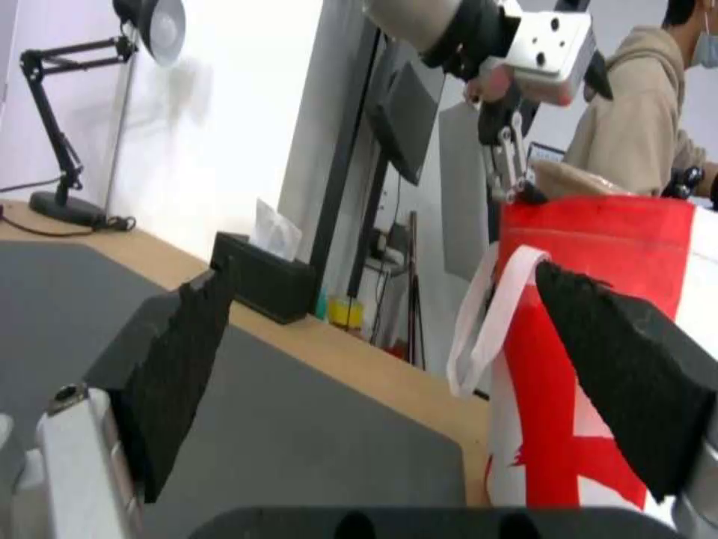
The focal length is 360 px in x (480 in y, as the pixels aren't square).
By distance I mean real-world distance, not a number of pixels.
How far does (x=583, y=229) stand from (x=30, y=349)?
559 millimetres

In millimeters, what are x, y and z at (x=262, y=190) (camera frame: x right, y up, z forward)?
(-257, 157, 951)

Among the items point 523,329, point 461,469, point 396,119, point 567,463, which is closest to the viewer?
point 567,463

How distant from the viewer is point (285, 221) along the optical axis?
785 mm

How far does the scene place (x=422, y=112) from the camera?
1322mm

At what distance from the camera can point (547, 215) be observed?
0.31 meters

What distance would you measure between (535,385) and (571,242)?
0.304 feet

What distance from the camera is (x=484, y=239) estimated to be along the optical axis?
1729 mm

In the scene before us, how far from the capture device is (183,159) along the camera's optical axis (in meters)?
1.01

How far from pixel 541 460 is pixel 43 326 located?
562mm

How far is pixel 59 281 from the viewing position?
0.56 metres

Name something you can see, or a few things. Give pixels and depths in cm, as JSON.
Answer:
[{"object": "black tissue box", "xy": [261, 280], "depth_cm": 77.1}, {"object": "bag", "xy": [598, 243], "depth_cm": 27.5}]

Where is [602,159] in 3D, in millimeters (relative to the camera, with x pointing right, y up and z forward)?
(652, 228, 985)

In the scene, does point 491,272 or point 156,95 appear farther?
point 156,95

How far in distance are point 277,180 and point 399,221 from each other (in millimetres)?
2286

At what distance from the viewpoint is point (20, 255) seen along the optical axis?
592mm

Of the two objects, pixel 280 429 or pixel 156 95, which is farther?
pixel 156 95

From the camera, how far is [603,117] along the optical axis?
3.375 ft
